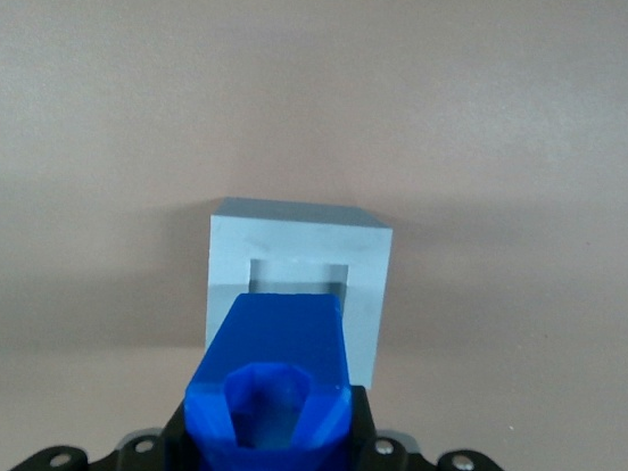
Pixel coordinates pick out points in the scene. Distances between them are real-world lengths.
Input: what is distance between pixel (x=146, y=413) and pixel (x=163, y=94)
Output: Roughly 21.7 centimetres.
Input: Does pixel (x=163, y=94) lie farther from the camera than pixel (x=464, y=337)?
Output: No.
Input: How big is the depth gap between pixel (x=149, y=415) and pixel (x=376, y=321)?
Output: Roughly 7.9 centimetres.
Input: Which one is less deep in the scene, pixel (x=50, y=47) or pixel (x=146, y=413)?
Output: Pixel (x=50, y=47).
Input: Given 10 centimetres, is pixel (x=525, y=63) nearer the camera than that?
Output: No.
